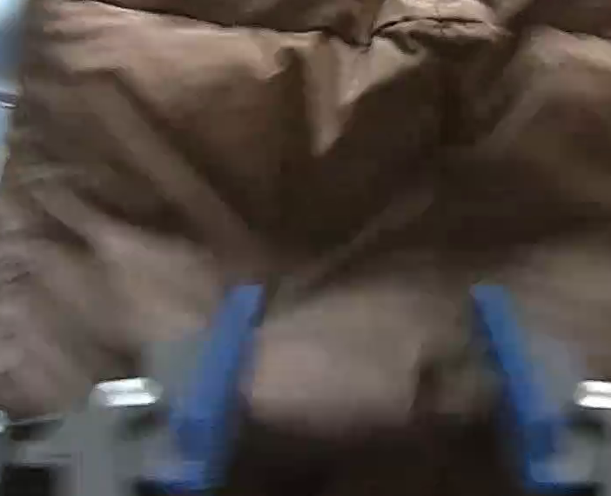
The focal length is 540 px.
Question: Not the pixel distance, the real one: how far is the brown jacket at column 451, row 90 from pixel column 113, row 286, in millimeters? Roughly is fine. Use a full sentence.
Answer: The brown jacket at column 451, row 90 and pixel column 113, row 286 are 114 millimeters apart.

Question: What is the distance between the camera and the brown jacket at column 451, row 90, in millimeters? Roughly is fine. Use a full sentence.
Answer: Relative to the camera, the brown jacket at column 451, row 90 sits at a depth of 152 millimeters.

Question: Say how far pixel column 9, row 197 is from pixel column 262, row 30. Use millimeters. Roughly is fine. Use a full sentence.
Answer: The Euclidean distance from pixel column 9, row 197 to pixel column 262, row 30 measures 99 millimeters.

